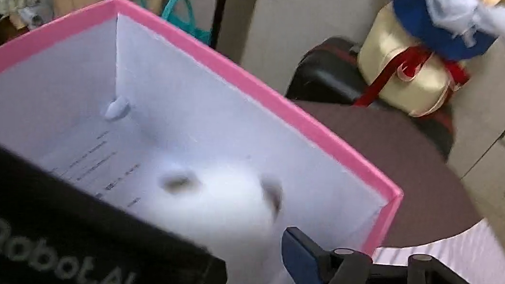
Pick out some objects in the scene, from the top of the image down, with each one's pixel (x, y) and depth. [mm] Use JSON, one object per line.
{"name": "black chair", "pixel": [329, 72], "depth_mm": 651}
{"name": "cream round bag", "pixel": [412, 79], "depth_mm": 526}

